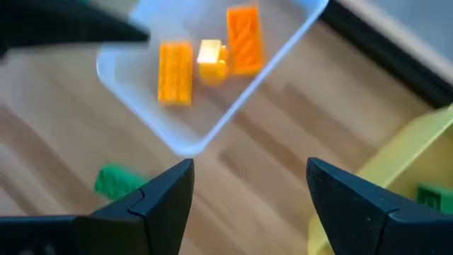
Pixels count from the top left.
Operator: Would the gripper be moving away from the yellow bin seen at [414, 169] if it traveled left? (yes/no)
Robot: Yes
Operator: Does a leftward translation of the gripper move it away from the yellow-orange block seen at [177, 52]? (yes/no)
Robot: No
Operator: Across the image, toward the green block seen at [118, 181], which way does the yellow bin seen at [414, 169] need to go? Left or right?
Robot: left
Operator: Which direction in the image, down or up, should the yellow-orange block seen at [177, 52] be moved toward the green block seen at [118, 181]?
Robot: down
Operator: Ignoring left and right, is the yellow bin seen at [414, 169] up or down from the yellow-orange block seen at [177, 52] in the picture?
Robot: down
